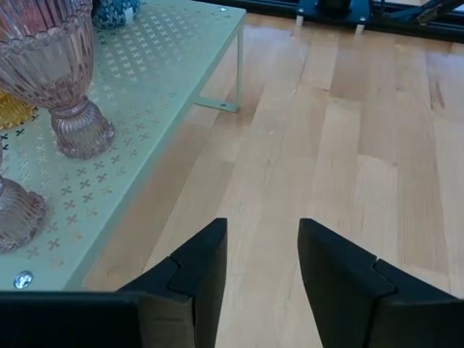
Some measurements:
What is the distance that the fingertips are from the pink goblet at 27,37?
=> 5.2 inches
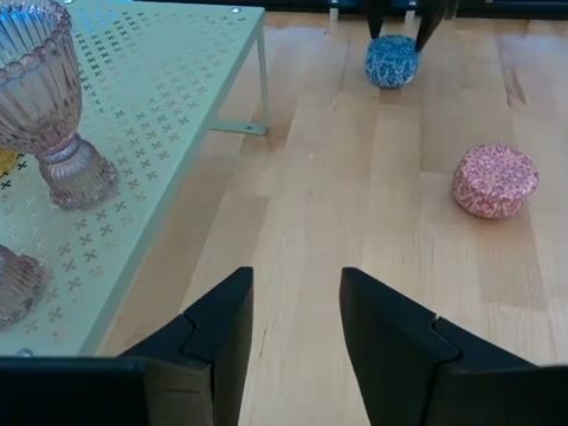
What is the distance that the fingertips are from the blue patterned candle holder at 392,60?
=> 16.2 inches
